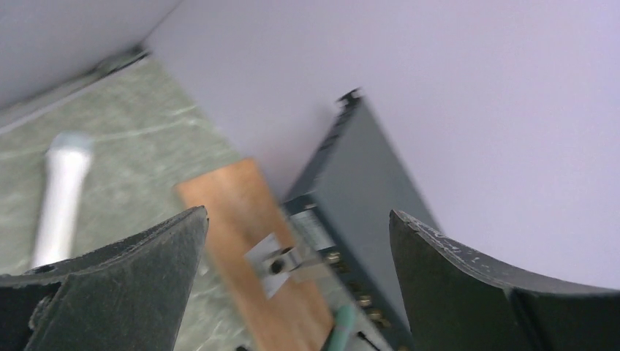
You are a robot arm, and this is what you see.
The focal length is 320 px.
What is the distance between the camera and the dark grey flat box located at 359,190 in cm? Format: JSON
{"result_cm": 38.8}
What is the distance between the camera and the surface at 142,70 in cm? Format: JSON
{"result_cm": 58.5}
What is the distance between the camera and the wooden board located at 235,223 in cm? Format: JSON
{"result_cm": 61.3}
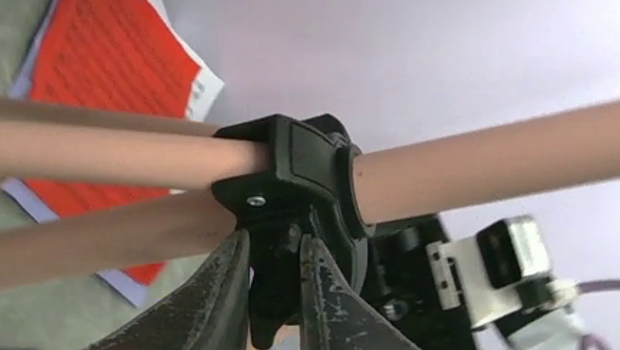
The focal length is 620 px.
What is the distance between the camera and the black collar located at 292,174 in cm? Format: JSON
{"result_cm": 14.1}
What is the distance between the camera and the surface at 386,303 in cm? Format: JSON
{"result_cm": 44.1}
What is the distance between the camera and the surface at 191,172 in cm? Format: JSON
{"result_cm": 14.0}
